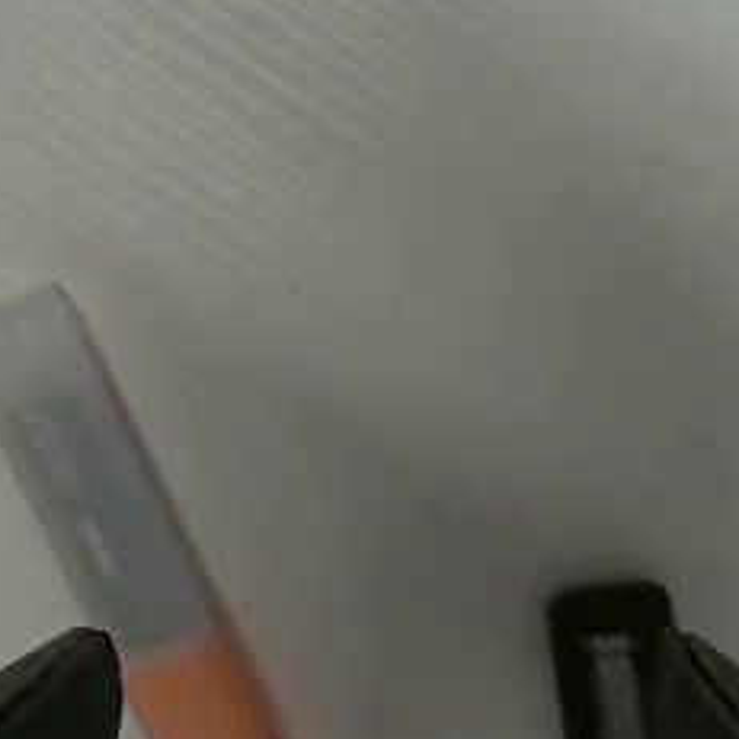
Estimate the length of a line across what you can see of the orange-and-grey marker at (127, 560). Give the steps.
Actual span ≈ 2.4 cm
Edge pixels: (71, 588), (180, 534)
Span in the image = √((180 − 71)² + (588 − 534)²) = 122 px
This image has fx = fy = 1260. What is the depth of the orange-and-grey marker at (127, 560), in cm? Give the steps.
Depth = focal length × actual span / span in the image = 1260 × 2.4 / 122 = 24.8 cm
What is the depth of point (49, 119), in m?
0.22
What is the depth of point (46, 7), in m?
0.21
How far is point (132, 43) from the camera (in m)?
0.21
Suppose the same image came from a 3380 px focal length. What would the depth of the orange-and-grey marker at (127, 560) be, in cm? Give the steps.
Depth = focal length × actual span / span in the image = 3380 × 2.4 / 122 = 66.5 cm
